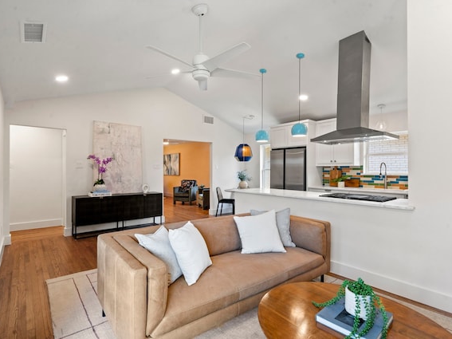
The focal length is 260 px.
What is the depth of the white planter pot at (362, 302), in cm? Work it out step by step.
Edges: (345, 287), (365, 320)
Actual span ≈ 22.0 cm
Apparent span = √((365 − 345)² + (320 − 287)²) = 39 px
Depth = focal length × actual span / apparent span = 260 × 22.0 / 39 = 146.7 cm
